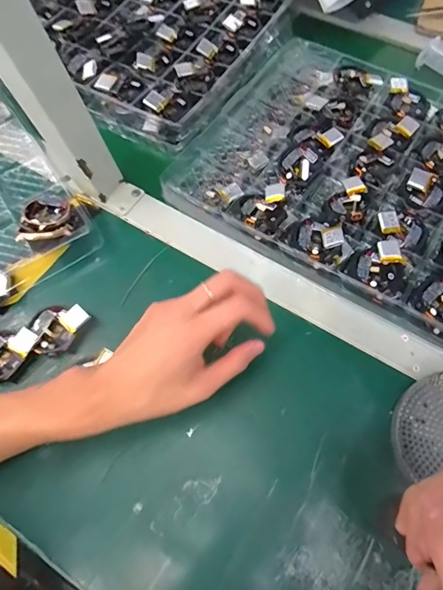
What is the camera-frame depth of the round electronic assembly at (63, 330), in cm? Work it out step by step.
Edge pixels: (31, 320), (89, 320)
Real size parallel to the image plane ≈ 5.6 cm
Size in pixels = 89 − 31 = 58 px
Focal length ≈ 380 px
Depth = focal length × real size / size in pixels = 380 × 5.6 / 58 = 36.7 cm
